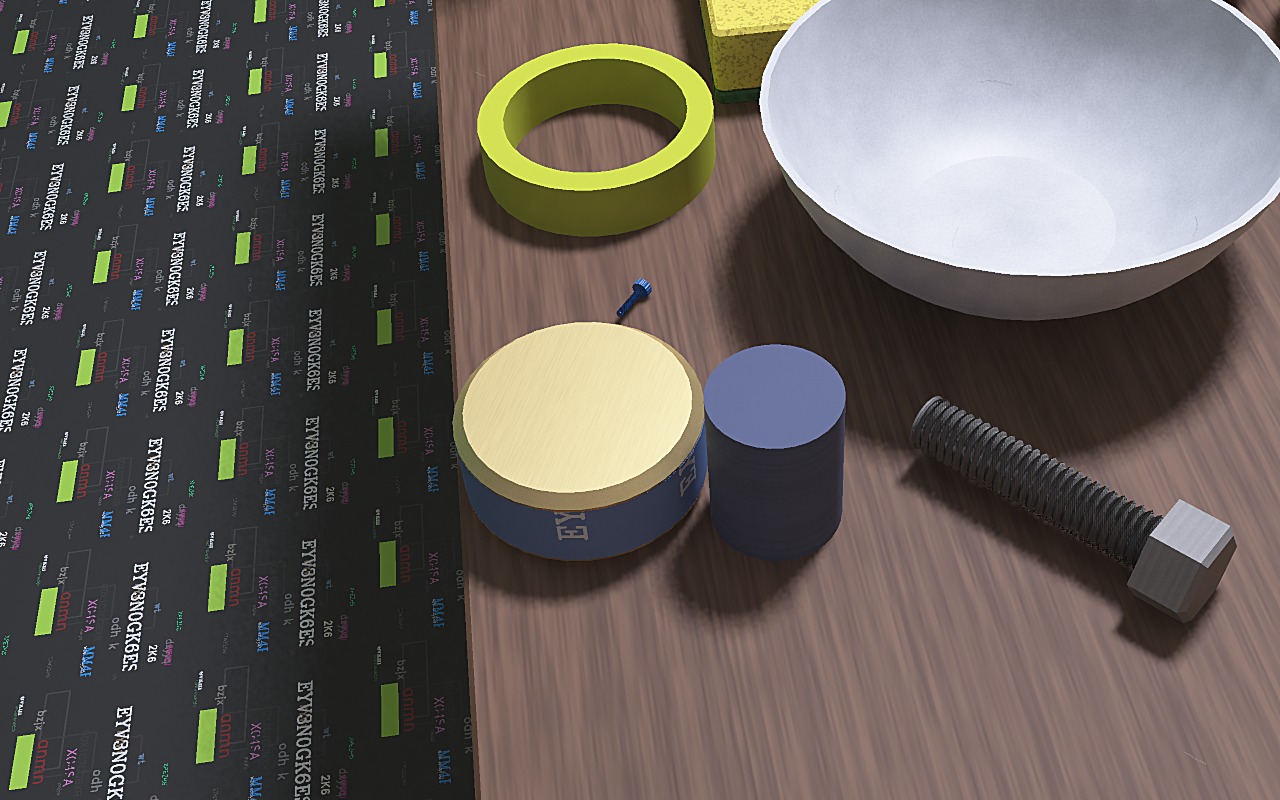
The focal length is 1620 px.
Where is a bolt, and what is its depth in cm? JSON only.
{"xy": [1093, 514], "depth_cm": 51.0}
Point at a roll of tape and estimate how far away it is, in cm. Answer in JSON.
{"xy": [606, 191], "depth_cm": 63.3}
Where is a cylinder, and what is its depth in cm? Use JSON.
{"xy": [775, 451], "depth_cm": 49.3}
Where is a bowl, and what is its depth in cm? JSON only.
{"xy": [1027, 143], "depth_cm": 66.0}
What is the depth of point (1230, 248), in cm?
61.8
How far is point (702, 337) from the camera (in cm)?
60.6
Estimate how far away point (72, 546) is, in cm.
149.1
